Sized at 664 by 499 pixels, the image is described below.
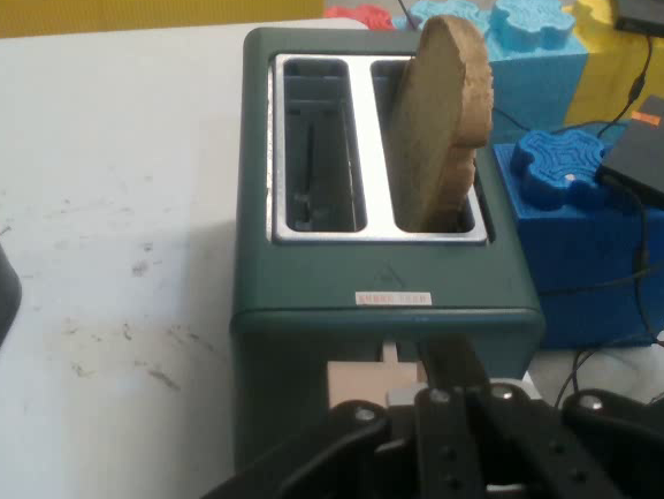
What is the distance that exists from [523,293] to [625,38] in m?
1.064

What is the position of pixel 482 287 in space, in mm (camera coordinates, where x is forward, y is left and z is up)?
(281, -60, -15)

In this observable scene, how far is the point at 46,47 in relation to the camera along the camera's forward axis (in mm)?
648

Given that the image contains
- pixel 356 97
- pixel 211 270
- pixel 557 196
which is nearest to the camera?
pixel 356 97

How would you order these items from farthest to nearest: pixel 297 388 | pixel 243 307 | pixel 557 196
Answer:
pixel 557 196 → pixel 297 388 → pixel 243 307

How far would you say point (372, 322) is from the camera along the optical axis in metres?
0.268

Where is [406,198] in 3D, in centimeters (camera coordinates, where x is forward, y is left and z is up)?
(35.3, -3.8, 2.6)

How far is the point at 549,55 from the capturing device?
1165 mm

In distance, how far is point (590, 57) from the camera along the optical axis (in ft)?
3.891

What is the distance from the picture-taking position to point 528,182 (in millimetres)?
906

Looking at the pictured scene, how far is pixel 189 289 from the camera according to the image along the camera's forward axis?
1.535 feet

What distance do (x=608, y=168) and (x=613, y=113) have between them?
46.1cm

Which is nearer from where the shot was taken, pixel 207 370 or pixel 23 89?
pixel 207 370

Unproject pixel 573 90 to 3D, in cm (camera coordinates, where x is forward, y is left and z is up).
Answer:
(122.9, -41.9, 27.6)

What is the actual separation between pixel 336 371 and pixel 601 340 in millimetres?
947

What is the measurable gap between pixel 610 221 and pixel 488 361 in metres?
0.693

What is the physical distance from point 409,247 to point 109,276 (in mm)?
258

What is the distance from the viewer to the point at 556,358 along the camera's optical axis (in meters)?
1.112

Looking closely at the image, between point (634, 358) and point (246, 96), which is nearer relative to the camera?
point (246, 96)

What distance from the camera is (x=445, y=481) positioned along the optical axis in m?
0.109

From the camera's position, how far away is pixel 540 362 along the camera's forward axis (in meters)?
1.105

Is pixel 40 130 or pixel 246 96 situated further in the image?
pixel 40 130

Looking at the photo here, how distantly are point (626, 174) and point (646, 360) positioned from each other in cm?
38.8
